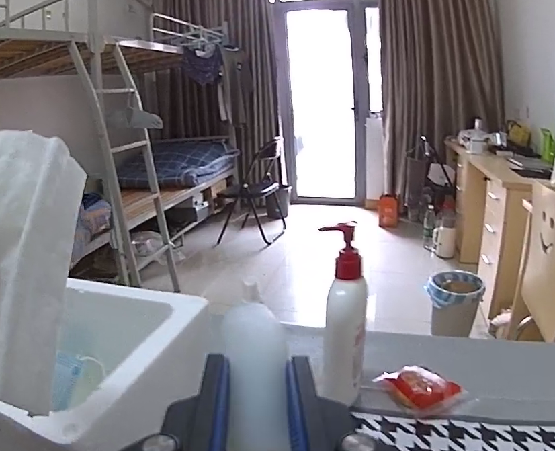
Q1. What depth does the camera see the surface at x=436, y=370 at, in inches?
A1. Estimated at 18.0 in.

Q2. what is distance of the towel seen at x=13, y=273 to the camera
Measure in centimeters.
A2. It's 13.8 cm away.

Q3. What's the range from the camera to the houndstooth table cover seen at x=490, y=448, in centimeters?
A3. Roughly 32.4 cm from the viewpoint.

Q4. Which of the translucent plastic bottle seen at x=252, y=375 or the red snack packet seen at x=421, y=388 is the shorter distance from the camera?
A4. Closer: the translucent plastic bottle

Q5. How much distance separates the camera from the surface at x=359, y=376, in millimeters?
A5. It's roughly 402 mm from the lens.

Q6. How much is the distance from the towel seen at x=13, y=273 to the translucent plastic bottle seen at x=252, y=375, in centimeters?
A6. Straight line: 10.3 cm.

